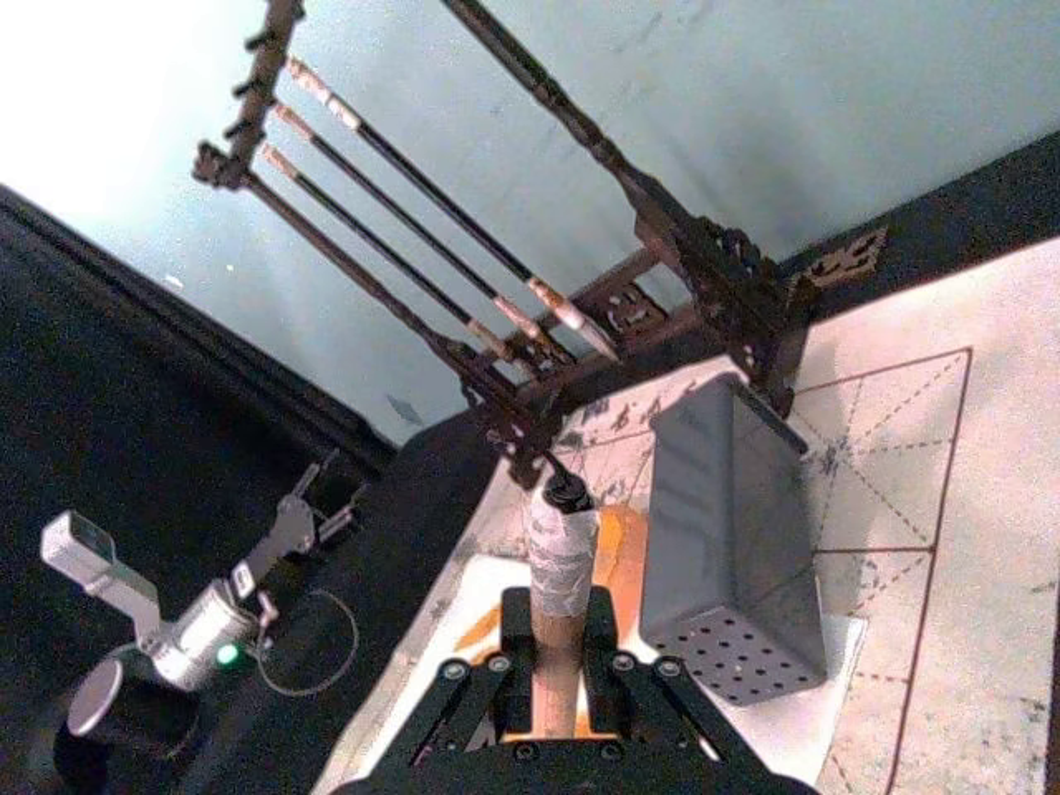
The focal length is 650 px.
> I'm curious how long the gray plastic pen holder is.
135 millimeters
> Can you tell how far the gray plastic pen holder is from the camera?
215 millimeters
